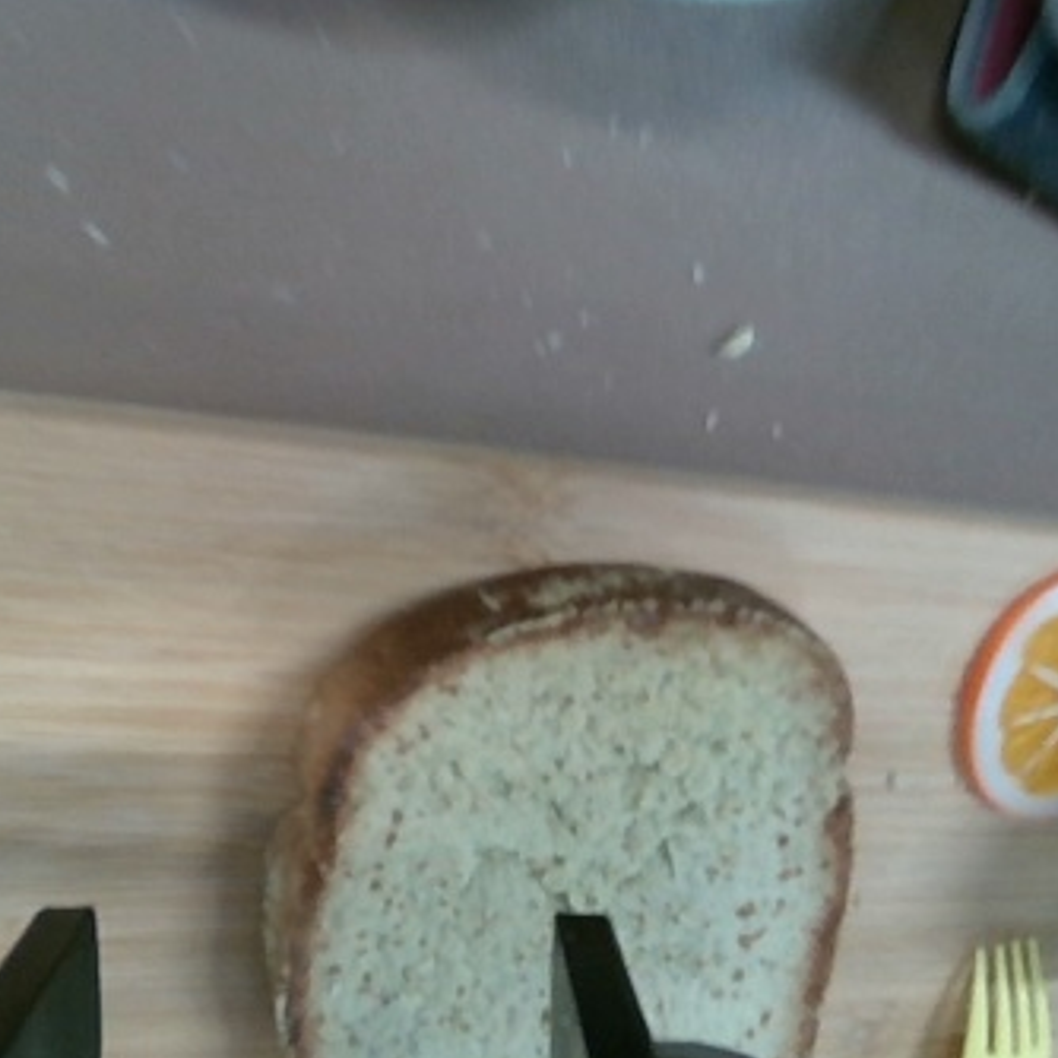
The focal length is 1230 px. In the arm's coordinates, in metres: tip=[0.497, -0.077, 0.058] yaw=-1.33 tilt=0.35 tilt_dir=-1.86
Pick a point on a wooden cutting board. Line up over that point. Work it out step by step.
Wooden cutting board: pixel (121, 587)
Where the gripper would land: (259, 796)
Offset right in the picture: about -0.020 m
Offset up in the picture: about 0.041 m
Picture right, in the arm's axes = (cos(yaw), sin(yaw)) = (cos(-1.33), sin(-1.33)) = (0.238, -0.971)
Picture up, in the arm's axes = (-sin(yaw), cos(yaw)) = (0.971, 0.238)
Move = offset right * picture right + offset up * picture up = -0.020 * (0.238, -0.971) + 0.041 * (0.971, 0.238) = (0.035, 0.029) m
Target = tip + move = (0.497, -0.077) + (0.035, 0.029) = (0.532, -0.048) m
Length of the move = sqrt(0.035^2 + 0.029^2) = 0.045 m
Already lined up (within 0.02 m)? 0.045 >= 0.02, so no
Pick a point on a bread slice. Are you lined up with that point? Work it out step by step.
Bread slice: pixel (612, 742)
Where the gripper would land: (259, 796)
Offset right in the picture: about 0.058 m
Offset up in the picture: about 0.009 m
Picture right, in the arm's axes = (cos(yaw), sin(yaw)) = (cos(-1.33), sin(-1.33)) = (0.238, -0.971)
Picture up, in the arm's axes = (-sin(yaw), cos(yaw)) = (0.971, 0.238)
Move = offset right * picture right + offset up * picture up = 0.058 * (0.238, -0.971) + 0.009 * (0.971, 0.238) = (0.023, -0.054) m
Target = tip + move = (0.497, -0.077) + (0.023, -0.054) = (0.520, -0.131) m
Length of the move = sqrt(0.023^2 + (-0.054)^2) = 0.059 m
Lined up (within 0.02 m)? 0.059 >= 0.02, so no
